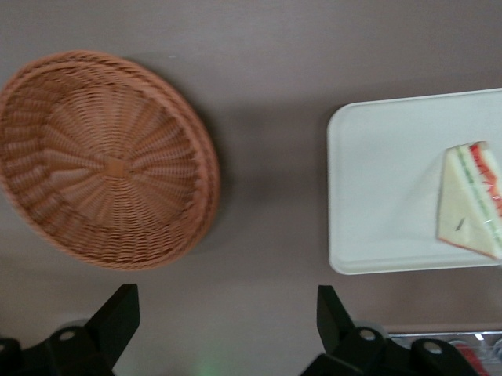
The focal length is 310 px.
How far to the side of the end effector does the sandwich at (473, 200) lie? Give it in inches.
12.8 to the right
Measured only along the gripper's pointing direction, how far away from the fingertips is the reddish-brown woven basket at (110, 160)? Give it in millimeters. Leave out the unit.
269
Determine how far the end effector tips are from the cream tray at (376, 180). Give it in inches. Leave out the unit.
12.9
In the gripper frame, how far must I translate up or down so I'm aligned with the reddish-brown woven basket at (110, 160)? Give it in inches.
2.1 up
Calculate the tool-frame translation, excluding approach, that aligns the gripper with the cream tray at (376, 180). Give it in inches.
7.4 to the right / 1.0 up
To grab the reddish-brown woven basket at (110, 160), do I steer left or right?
left
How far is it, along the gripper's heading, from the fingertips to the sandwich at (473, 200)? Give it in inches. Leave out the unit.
10.4
